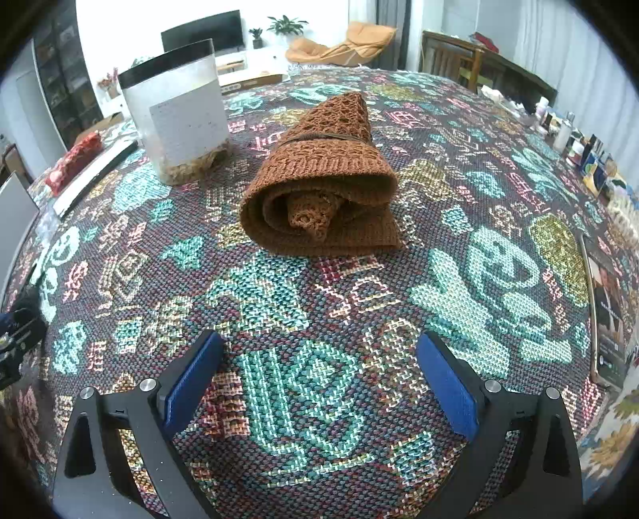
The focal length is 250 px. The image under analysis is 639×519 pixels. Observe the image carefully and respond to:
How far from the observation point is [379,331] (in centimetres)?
10.6

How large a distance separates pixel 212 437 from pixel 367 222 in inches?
5.05

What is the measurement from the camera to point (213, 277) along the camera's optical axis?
125mm

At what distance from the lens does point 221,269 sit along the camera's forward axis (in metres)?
0.13

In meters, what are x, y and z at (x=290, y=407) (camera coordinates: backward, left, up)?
(-0.088, 0.011, -0.058)

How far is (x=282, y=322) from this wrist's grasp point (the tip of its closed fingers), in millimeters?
27

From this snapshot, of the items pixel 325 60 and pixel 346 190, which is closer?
pixel 346 190

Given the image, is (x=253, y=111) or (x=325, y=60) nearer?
(x=253, y=111)

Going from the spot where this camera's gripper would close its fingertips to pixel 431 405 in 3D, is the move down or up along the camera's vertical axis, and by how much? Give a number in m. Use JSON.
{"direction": "down", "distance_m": 0.024}

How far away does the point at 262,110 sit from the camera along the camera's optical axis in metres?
0.26

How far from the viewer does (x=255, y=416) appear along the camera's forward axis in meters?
0.09

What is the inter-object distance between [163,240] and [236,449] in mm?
133

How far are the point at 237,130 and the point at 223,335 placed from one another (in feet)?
0.71

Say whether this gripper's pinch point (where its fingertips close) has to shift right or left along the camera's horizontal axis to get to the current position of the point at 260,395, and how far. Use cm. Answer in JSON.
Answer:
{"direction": "left", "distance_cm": 2.5}

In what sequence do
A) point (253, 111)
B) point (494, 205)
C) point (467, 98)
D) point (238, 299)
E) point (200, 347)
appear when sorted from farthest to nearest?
point (467, 98) → point (253, 111) → point (494, 205) → point (238, 299) → point (200, 347)

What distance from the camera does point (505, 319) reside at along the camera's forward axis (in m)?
0.10

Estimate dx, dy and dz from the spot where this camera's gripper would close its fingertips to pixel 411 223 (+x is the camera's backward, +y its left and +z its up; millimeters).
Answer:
(-11, -56, 62)

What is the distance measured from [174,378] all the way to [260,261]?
3.01 inches

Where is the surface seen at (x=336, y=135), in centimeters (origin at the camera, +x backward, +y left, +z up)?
(-11.4, -1.0, 6.6)

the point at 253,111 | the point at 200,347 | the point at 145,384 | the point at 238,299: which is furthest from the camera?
the point at 253,111

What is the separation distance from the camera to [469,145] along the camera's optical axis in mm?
214

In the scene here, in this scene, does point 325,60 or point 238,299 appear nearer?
point 238,299

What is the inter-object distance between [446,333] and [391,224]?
64 millimetres

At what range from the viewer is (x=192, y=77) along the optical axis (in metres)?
0.12

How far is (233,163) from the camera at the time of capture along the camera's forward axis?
0.608ft

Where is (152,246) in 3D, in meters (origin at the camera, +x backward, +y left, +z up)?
(-0.139, 0.111, 0.012)

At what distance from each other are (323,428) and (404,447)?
35mm
